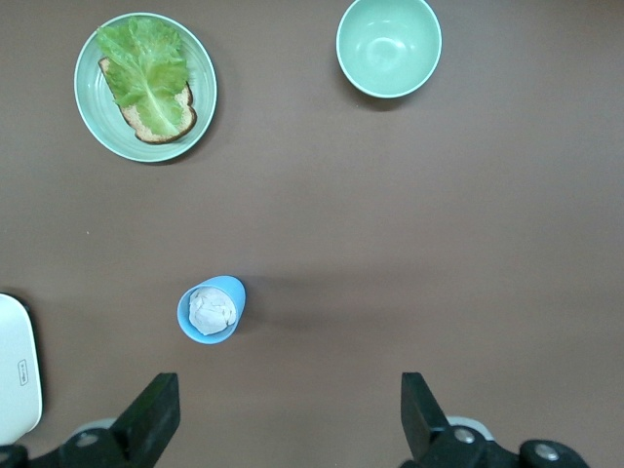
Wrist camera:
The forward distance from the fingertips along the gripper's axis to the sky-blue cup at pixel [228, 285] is 35 cm.
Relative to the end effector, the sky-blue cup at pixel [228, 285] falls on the left.
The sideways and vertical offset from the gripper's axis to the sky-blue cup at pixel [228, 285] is 11 cm left and 3 cm down.
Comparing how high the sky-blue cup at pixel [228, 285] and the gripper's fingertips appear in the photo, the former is higher.
